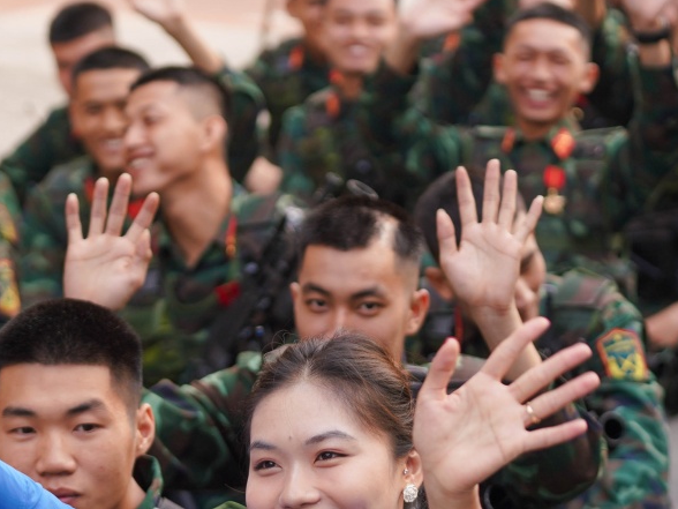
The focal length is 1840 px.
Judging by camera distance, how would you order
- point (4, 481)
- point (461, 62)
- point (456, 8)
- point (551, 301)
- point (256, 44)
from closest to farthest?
1. point (4, 481)
2. point (551, 301)
3. point (456, 8)
4. point (461, 62)
5. point (256, 44)

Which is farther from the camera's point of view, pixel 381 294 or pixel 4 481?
pixel 381 294

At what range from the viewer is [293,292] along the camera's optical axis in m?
3.91

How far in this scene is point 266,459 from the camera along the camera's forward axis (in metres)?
2.40

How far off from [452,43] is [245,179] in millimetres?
882

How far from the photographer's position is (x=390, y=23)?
20.5 ft

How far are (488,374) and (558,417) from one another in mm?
1581

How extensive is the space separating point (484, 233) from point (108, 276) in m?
0.82

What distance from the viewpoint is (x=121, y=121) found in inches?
219

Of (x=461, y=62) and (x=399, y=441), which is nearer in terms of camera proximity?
(x=399, y=441)

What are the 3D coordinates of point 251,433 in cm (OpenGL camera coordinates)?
(-11, -24, -242)

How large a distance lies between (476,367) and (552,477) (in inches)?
10.3

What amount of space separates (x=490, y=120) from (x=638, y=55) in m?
1.04

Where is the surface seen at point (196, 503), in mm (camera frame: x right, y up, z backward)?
(-316, -553, -4067)

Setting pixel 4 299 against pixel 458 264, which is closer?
pixel 458 264

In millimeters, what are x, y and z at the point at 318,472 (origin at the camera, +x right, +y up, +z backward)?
(-26, -280, -2358)

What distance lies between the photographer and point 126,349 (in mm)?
3162

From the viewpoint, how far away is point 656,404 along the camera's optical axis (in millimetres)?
4158

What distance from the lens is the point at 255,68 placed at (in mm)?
7200

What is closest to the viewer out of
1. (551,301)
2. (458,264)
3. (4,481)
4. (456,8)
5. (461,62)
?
(4,481)

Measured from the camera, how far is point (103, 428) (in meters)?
3.07

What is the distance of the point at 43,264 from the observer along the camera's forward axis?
17.2 feet

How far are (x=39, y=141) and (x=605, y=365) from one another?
111 inches
